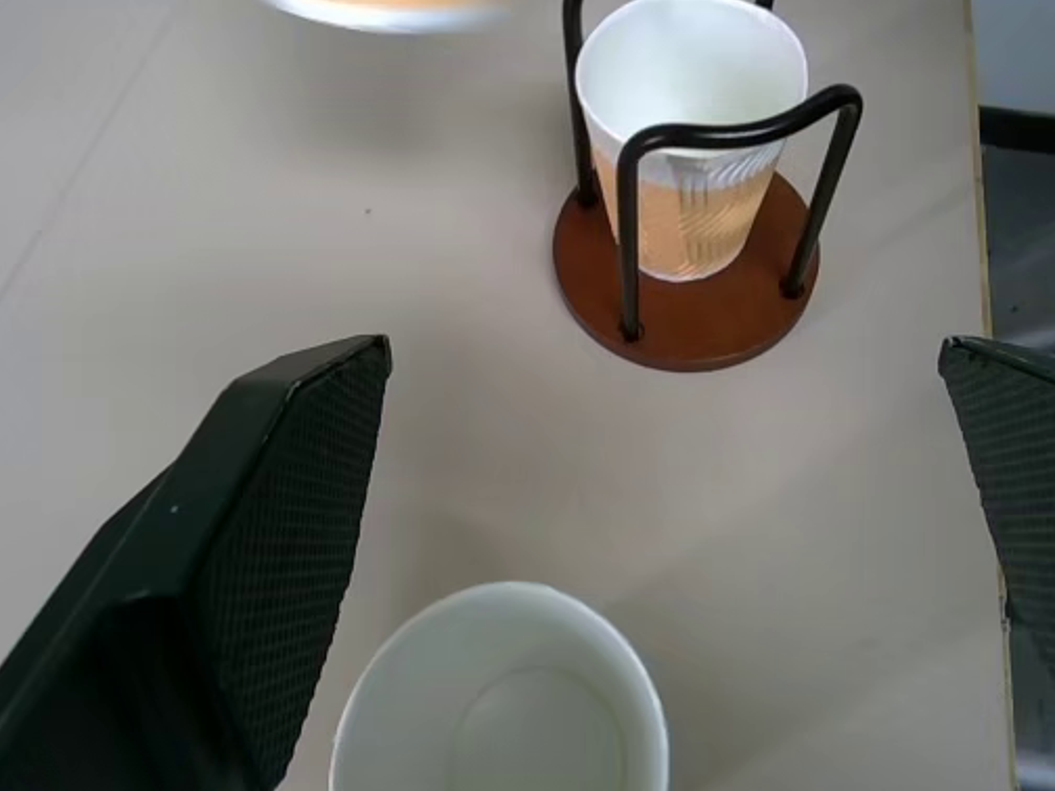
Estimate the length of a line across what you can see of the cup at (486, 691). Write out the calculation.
Actual size ~ 6.6 cm
Edge pixels: (354, 691), (654, 691)
Size in pixels = 654 - 354 = 300 px
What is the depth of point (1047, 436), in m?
0.082
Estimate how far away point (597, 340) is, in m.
0.318
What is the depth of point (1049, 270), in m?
0.502
